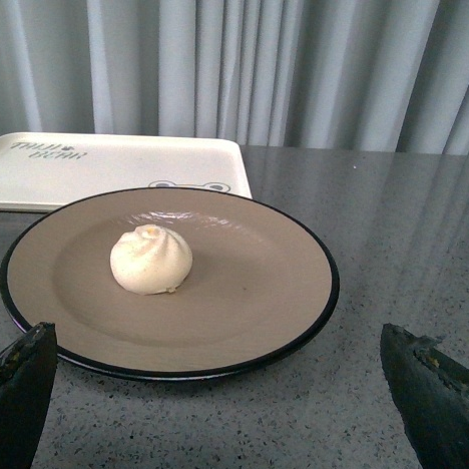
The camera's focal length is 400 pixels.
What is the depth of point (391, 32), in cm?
58.6
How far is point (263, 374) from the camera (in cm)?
24.3
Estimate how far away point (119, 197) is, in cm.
35.2
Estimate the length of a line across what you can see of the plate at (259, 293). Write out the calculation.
Actual size ≈ 20.5 cm
Edges: (0, 284), (338, 284)
Size in the image = 338 - 0 = 338 px
